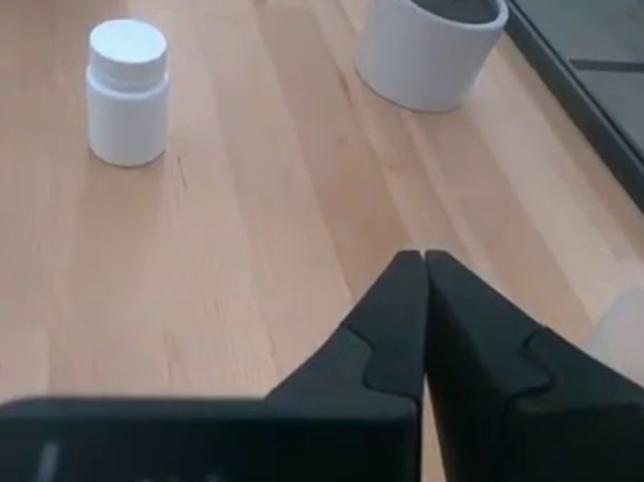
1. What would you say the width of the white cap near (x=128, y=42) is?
34 mm
